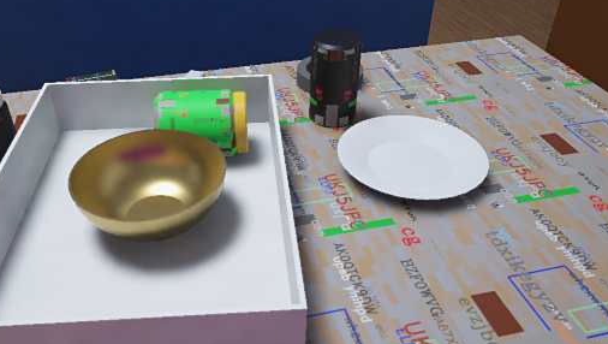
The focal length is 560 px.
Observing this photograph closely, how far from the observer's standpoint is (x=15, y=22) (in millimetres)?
1112

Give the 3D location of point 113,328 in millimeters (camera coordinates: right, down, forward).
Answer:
(-146, 121, 420)

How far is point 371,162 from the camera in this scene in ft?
2.337

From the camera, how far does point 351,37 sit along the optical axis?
73.4 centimetres

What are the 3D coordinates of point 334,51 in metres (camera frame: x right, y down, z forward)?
(0.038, -0.153, 0.712)

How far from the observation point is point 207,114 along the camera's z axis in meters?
0.660

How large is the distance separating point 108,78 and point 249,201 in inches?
13.58

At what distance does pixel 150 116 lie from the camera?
76.0 cm

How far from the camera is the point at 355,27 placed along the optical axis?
1.343m

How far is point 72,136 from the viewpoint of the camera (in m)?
0.746

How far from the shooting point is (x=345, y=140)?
72.8 centimetres

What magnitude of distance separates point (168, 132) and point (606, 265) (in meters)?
0.487

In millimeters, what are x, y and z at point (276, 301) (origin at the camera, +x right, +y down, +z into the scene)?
(-26, 122, 527)

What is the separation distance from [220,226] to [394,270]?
19.1 cm

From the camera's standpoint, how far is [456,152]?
2.387 feet
